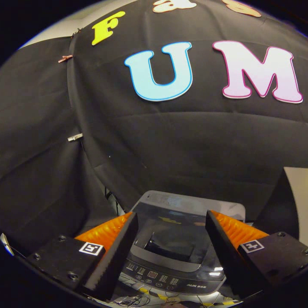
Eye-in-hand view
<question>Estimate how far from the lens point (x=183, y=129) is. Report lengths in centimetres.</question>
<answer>About 60.4 centimetres.</answer>
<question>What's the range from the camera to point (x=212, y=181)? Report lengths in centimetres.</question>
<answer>About 66.8 centimetres.</answer>
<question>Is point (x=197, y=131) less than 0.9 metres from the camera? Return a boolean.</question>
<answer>True</answer>
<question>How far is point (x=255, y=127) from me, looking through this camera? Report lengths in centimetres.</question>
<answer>About 44.1 centimetres.</answer>
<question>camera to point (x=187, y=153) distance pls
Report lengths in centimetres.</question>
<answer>About 65.7 centimetres.</answer>
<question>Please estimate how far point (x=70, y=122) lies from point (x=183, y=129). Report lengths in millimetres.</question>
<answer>About 748 millimetres.</answer>
